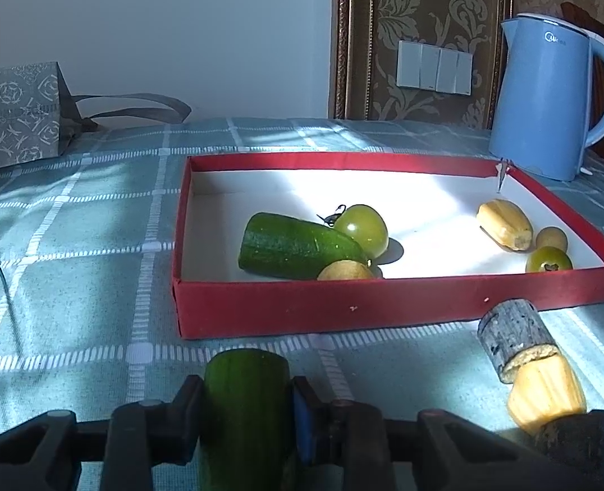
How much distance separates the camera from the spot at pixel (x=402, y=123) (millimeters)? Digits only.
675
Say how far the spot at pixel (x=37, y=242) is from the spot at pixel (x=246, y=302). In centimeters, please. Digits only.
18.9
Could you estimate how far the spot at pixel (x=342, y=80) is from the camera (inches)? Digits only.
27.3
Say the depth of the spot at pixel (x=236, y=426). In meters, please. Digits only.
0.115
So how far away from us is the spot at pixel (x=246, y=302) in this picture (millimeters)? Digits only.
185
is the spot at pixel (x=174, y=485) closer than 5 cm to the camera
no
